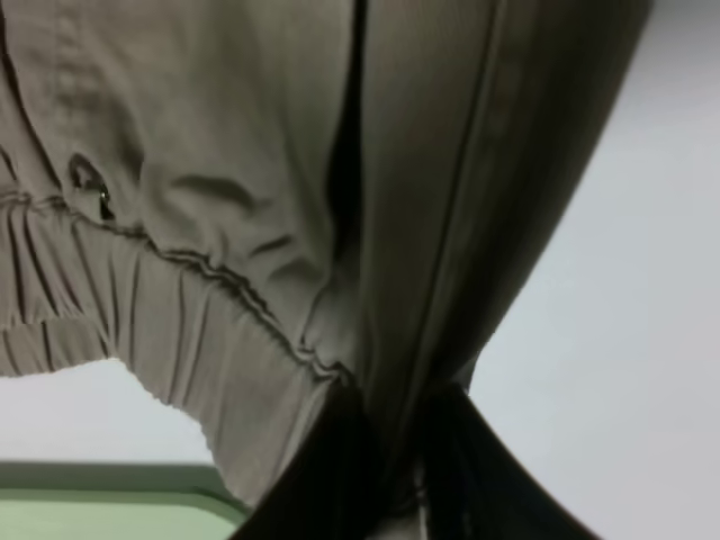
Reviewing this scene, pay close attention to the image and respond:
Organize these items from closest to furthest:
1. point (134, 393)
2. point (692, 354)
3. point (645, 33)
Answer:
point (645, 33) < point (692, 354) < point (134, 393)

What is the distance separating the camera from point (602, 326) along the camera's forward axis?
0.225 meters

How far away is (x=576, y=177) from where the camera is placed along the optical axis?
20.9cm

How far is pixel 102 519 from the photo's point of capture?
10.92 inches

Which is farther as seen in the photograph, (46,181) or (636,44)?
(46,181)

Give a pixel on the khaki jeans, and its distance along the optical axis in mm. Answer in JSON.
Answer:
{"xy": [226, 203], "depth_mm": 228}

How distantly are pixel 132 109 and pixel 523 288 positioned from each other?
139mm

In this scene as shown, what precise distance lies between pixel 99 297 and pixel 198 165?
6.1 centimetres

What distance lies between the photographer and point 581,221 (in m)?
0.214

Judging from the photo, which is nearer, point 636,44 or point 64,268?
point 636,44

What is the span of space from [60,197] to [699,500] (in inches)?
9.61

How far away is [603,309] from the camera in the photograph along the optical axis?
0.223 meters

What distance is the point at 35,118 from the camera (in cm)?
22.1

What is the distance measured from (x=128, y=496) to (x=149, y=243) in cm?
10.5

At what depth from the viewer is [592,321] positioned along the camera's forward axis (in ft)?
0.737

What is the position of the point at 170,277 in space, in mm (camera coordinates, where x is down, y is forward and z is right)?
(3, 236, -65)

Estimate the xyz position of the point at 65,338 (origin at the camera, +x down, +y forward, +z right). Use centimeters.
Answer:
(2.5, 25.0, -10.6)

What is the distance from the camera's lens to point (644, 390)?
9.08 inches
